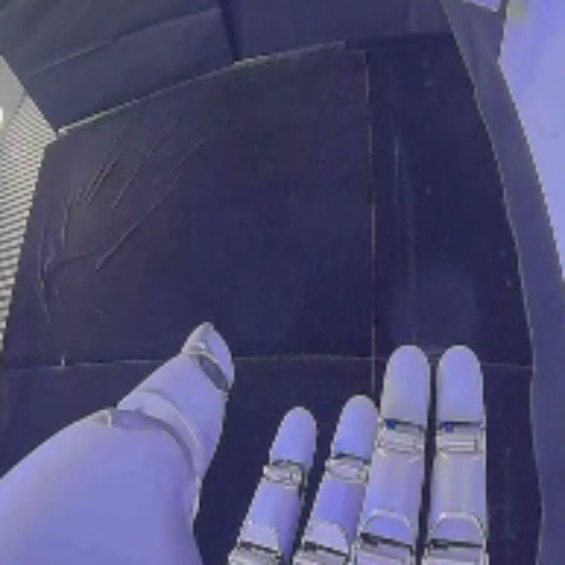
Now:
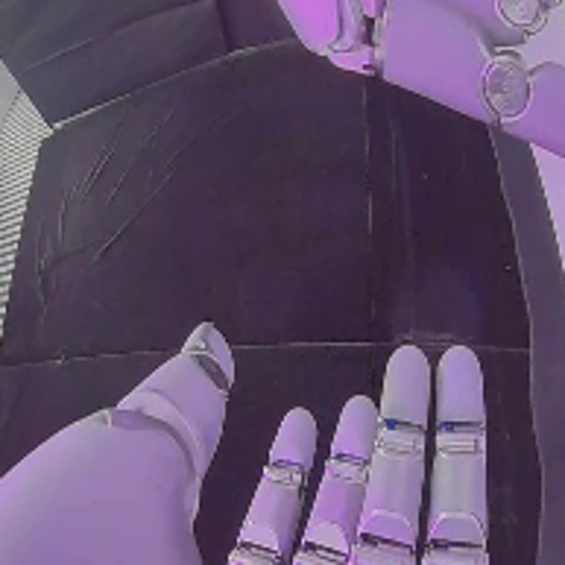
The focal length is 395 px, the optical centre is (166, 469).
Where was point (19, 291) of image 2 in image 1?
[21, 294]
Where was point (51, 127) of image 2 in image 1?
[55, 132]
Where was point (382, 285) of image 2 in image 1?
[383, 298]
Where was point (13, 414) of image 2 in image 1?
[13, 417]
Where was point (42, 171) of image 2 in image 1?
[46, 175]
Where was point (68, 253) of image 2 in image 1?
[71, 258]
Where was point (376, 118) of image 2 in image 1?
[379, 132]
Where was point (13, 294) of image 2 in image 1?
[15, 297]
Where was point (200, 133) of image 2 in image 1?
[204, 142]
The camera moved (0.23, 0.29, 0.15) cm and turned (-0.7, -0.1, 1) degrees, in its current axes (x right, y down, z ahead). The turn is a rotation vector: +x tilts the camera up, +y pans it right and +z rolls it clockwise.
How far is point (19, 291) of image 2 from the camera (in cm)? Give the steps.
Match in image 1: (21, 294)
Lens distortion: too large to triangulate
Estimated depth ≈ 117.0 cm
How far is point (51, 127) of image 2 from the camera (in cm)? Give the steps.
Match in image 1: (55, 132)
Lens distortion: too large to triangulate
Estimated depth ≈ 133.0 cm
